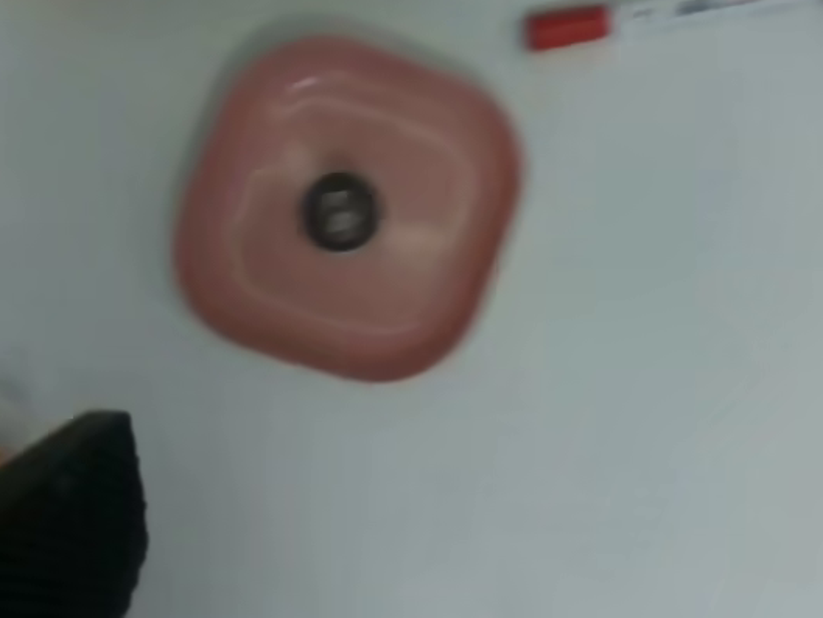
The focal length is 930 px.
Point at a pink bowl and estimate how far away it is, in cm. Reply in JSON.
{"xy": [357, 182], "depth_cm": 39.8}
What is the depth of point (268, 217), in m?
0.40
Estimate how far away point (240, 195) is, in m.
0.40
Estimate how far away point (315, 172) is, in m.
0.40
